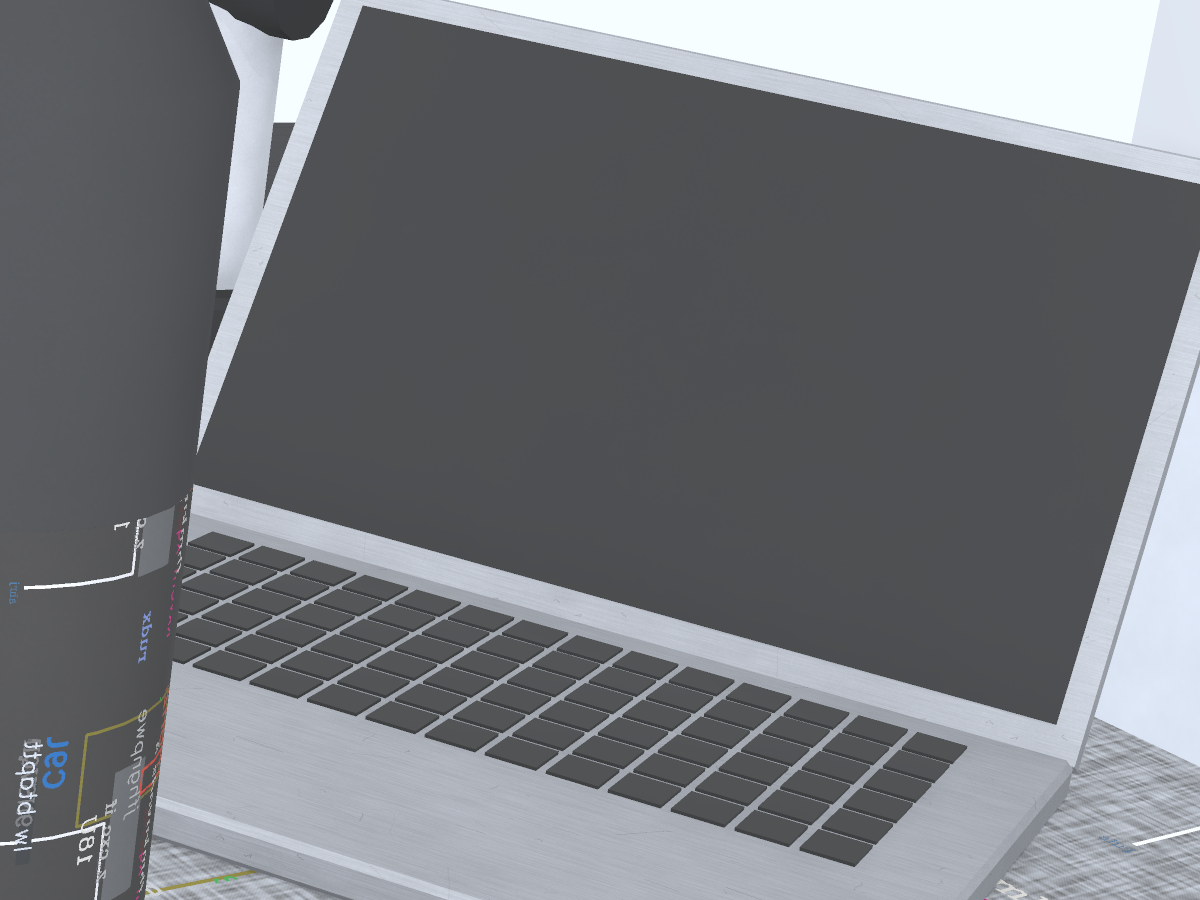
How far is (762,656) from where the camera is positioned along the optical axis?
0.955 meters

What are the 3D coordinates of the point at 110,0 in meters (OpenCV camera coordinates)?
(-0.085, -0.078, 0.526)

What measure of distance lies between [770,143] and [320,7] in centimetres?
28.5

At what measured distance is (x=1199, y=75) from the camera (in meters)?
2.870

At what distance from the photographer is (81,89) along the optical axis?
0.519m

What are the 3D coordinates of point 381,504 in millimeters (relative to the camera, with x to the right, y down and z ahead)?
(-73, 18, 1004)

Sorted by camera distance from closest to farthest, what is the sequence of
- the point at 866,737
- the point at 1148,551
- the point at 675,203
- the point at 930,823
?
the point at 930,823 < the point at 866,737 < the point at 675,203 < the point at 1148,551

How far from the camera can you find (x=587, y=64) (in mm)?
1032

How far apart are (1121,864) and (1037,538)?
114 mm

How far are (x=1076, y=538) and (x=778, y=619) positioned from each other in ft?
0.317

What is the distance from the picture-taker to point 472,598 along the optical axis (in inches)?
38.64

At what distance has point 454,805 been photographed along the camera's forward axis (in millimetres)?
816

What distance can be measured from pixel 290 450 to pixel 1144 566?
1957mm

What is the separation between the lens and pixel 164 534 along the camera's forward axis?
565mm

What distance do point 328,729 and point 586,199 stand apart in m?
0.241

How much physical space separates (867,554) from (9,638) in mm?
453

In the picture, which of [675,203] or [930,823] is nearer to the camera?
[930,823]

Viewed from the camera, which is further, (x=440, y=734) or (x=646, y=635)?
(x=646, y=635)

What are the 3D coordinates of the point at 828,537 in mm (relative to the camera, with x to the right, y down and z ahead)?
(72, 28, 960)

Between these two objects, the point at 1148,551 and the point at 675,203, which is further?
the point at 1148,551

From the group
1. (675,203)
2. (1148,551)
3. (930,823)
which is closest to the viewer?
(930,823)

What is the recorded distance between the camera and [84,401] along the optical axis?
1.762ft

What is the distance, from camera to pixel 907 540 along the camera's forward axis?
3.126ft
